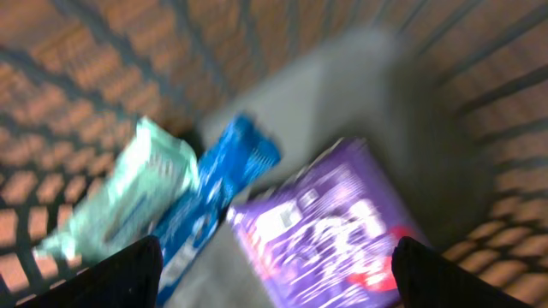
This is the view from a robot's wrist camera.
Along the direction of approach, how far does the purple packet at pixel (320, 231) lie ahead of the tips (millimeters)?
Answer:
95 mm
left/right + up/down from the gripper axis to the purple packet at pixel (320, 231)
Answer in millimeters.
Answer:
35 mm to the right, 75 mm down
